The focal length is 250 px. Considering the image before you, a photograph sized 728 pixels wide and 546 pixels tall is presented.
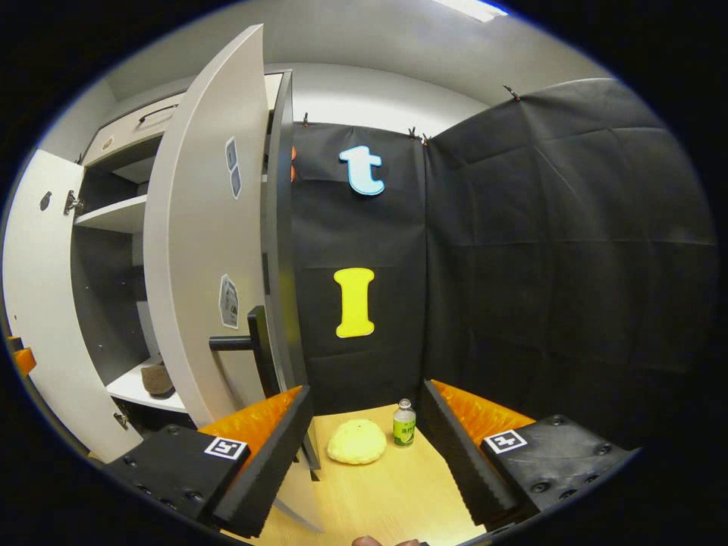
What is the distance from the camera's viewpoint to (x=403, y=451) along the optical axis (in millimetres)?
567

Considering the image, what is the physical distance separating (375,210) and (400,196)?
15.5 cm

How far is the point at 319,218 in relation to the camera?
38.03 inches

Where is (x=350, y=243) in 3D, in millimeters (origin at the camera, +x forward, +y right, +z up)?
(1021, -56, 140)

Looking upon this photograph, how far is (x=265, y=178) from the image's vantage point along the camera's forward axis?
33.0cm

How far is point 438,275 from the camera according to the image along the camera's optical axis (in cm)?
107.3

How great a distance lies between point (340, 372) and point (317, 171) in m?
1.015

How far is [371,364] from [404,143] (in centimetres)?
126.8

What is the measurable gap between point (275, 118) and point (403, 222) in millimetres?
840

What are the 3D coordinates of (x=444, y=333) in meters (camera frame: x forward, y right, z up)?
(1.042, 0.372, -0.311)

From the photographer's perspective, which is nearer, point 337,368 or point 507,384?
point 507,384

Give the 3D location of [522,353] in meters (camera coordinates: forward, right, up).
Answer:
(0.651, 0.533, -0.299)

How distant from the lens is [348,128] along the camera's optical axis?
1.002 metres

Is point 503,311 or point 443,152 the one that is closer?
point 503,311

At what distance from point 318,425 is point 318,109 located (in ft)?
5.217

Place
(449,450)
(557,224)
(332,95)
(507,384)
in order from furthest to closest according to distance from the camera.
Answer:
(332,95), (507,384), (557,224), (449,450)

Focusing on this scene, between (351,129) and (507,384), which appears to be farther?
(351,129)

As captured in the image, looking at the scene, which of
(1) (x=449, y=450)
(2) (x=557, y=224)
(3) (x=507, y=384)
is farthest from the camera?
(3) (x=507, y=384)

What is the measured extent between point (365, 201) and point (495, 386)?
3.359ft

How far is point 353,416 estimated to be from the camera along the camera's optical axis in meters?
0.784

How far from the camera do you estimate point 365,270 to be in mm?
1047

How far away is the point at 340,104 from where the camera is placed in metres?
0.998

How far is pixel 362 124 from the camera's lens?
3.413 feet
